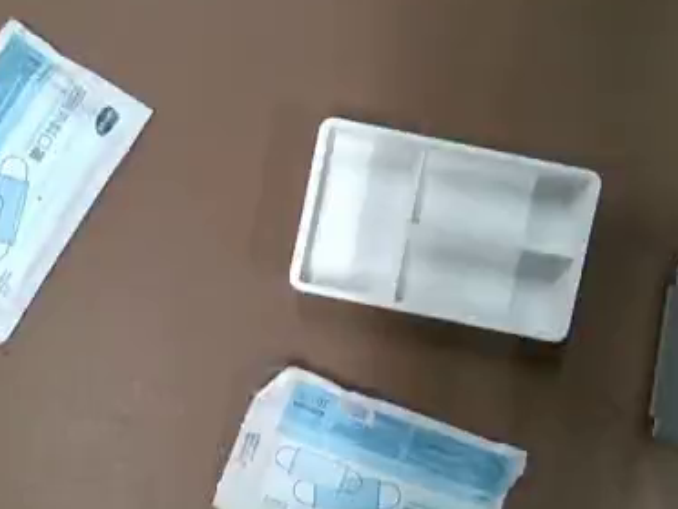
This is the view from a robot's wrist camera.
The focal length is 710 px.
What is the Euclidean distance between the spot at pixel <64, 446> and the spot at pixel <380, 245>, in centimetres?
The distance is about 32.9cm.
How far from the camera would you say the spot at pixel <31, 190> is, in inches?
The spot at pixel <31, 190> sits about 23.1in away.
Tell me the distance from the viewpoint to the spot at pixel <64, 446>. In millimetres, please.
It's about 592mm away.
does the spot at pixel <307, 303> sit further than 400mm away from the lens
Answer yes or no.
yes
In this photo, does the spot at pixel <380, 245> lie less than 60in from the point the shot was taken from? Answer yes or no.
yes
